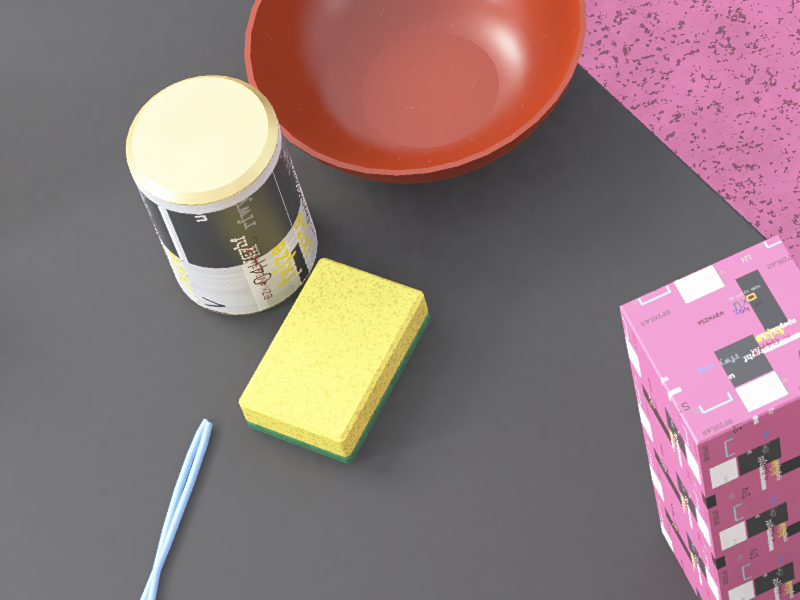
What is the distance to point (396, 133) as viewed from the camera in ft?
4.966

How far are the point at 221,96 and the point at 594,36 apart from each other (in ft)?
4.035

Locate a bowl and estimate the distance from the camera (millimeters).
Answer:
[412,78], 1530 millimeters

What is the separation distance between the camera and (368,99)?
152.7cm

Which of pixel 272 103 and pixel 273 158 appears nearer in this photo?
pixel 273 158

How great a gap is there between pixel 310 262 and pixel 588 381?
15.6 cm

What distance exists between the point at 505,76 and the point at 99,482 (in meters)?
0.297

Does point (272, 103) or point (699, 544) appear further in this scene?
point (272, 103)

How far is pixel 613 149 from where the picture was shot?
1.492 metres

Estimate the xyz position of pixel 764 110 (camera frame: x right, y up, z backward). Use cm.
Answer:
(31.3, 16.3, -253.7)

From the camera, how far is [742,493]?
1.213 metres

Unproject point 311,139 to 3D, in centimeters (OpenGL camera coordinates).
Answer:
(-4.5, 8.1, -149.0)

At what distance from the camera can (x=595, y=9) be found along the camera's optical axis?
2621 mm

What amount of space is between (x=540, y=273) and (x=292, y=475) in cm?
16.0

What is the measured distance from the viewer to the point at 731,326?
1.189 metres

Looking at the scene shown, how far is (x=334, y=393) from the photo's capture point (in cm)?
141.5

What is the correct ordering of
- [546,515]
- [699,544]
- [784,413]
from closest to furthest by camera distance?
[784,413] < [699,544] < [546,515]

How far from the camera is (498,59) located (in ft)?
5.008
